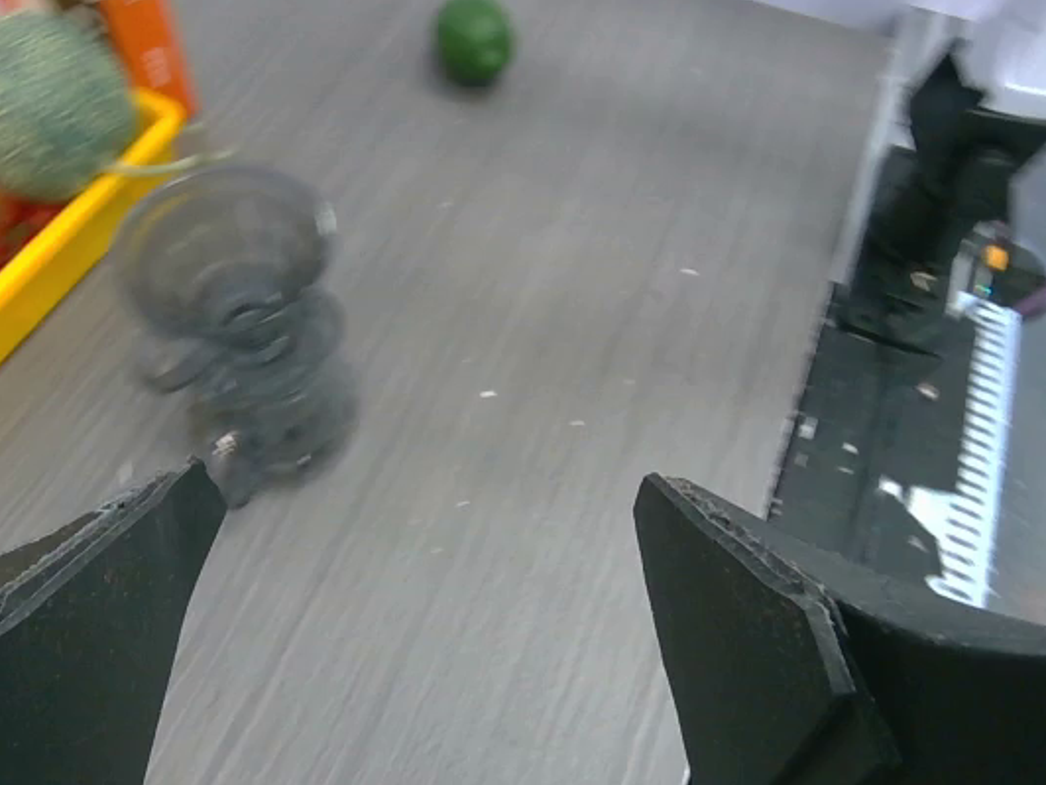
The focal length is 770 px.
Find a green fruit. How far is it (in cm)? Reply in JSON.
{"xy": [470, 24], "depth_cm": 63.0}
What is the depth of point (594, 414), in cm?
51.3
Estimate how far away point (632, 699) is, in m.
0.42
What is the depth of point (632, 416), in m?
0.51
